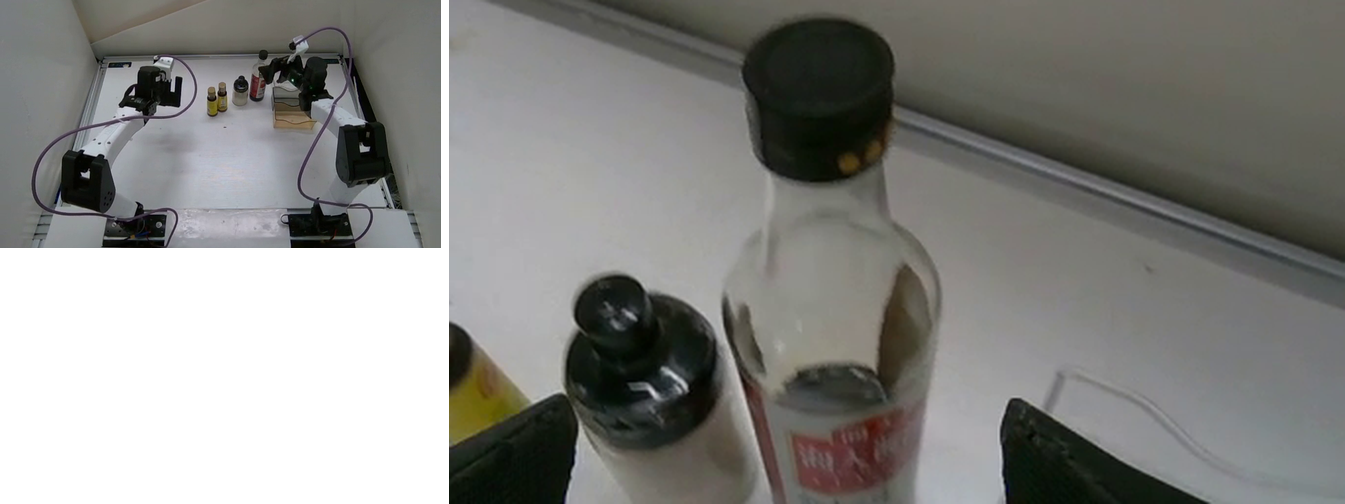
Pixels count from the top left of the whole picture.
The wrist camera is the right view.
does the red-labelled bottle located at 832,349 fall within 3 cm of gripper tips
Nope
